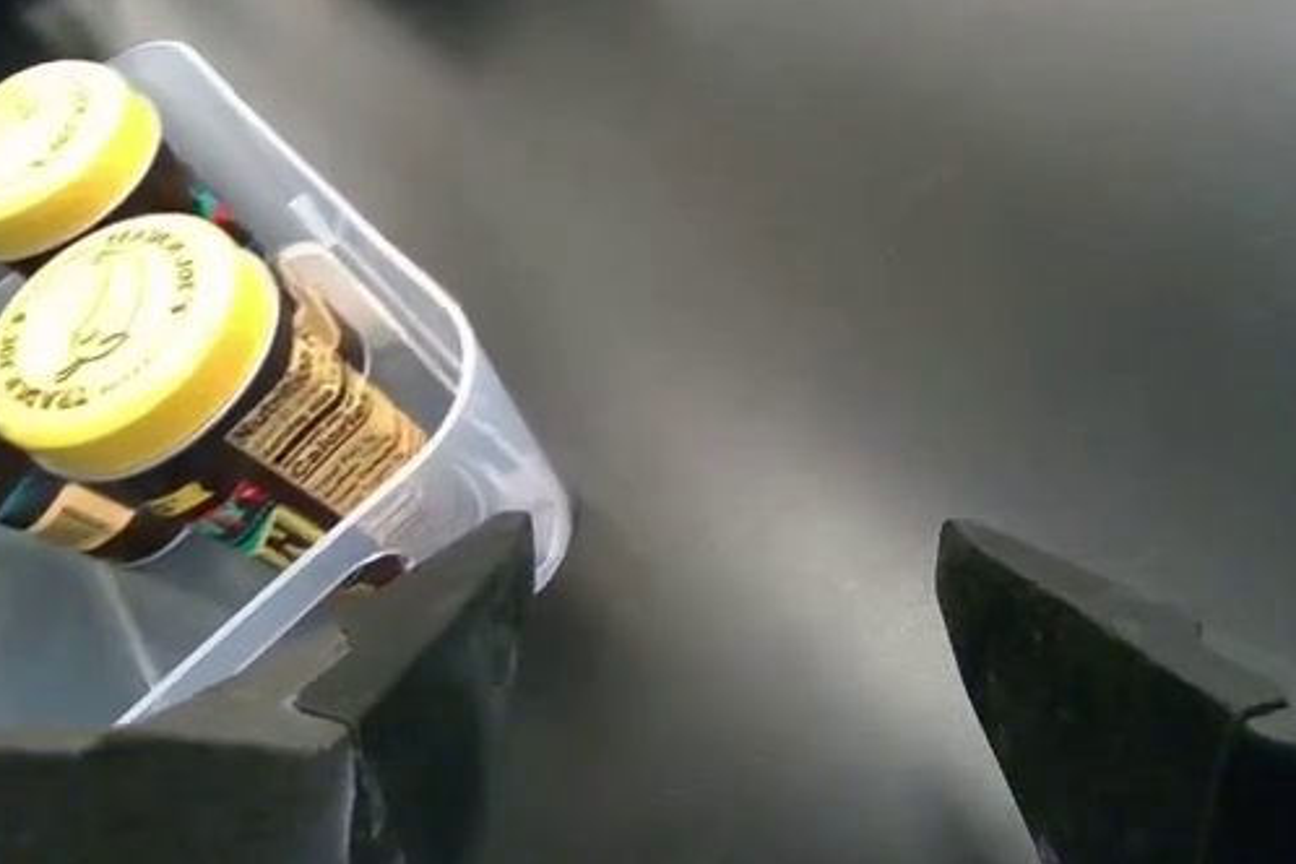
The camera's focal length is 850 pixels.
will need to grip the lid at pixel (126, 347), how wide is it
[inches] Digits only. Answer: 1.9
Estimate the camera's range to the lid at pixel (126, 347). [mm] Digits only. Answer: 140
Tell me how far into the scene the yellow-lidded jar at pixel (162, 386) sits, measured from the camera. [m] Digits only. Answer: 0.138
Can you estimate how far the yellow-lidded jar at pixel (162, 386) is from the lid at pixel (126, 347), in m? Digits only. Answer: 0.010
